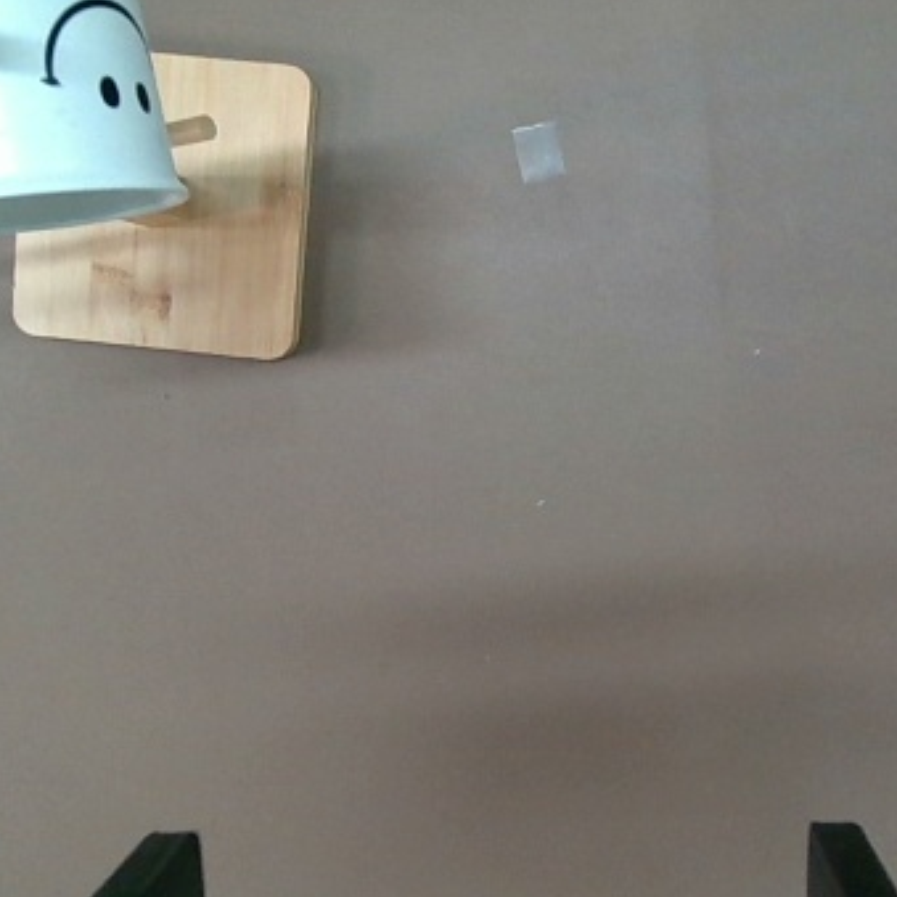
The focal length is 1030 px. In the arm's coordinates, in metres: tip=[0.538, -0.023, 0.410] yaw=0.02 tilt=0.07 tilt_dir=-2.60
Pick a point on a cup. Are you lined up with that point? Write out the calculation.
Cup: pixel (1, 107)
Spot straight below the gripper: (602, 484)
Gap right in the image ≈ -0.159 m
Gap up in the image ≈ 0.150 m
Image right, in the arm's axes = (cos(yaw), sin(yaw)) = (cos(0.02), sin(0.02)) = (1.000, 0.020)
Image up, in the arm's axes = (-sin(yaw), cos(yaw)) = (-0.020, 1.000)
Move = gap right × image right + gap up × image up = -0.159 × (1.000, 0.020) + 0.150 × (-0.020, 1.000) = (-0.162, 0.147) m
Target = tip + move = (0.538, -0.023) + (-0.162, 0.147) = (0.376, 0.124) m
Length of the move = √((-0.162)² + 0.147²) = 0.219 m
Lined up (within 0.02 m)? 0.219 ≥ 0.02, so no
